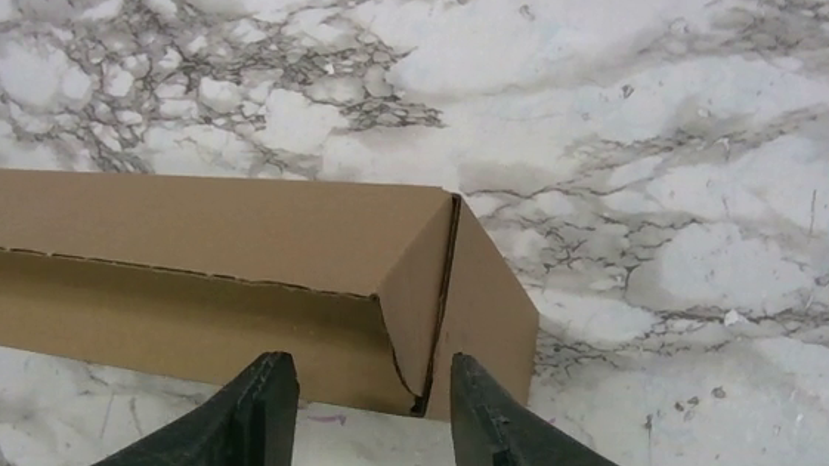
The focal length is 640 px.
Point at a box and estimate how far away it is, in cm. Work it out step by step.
Position in the image: (65, 283)
Edge pixels: (139, 369), (159, 177)
Apparent span = sqrt((159 - 139)^2 + (369 - 177)^2) = 193 px
Actual span: about 5.9 cm
Depth = focal length * actual span / apparent span = 640 * 5.9 / 193 = 19.6 cm
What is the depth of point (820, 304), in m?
0.299
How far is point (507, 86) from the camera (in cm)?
37.3
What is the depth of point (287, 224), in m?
0.162
